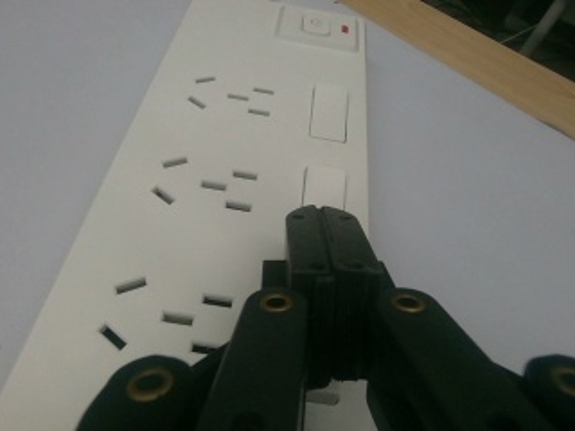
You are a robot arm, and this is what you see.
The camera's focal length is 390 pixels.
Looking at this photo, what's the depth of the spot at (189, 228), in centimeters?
11.4 cm
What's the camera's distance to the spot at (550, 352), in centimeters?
13.5 cm
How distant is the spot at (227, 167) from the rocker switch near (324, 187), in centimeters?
3.3 cm
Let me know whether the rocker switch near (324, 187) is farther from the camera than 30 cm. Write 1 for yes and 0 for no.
0
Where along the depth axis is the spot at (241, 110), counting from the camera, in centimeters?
14.5 cm
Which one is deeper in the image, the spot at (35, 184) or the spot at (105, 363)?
the spot at (35, 184)
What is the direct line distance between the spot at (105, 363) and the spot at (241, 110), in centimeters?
9.6 cm
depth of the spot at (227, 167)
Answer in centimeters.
12.9 cm
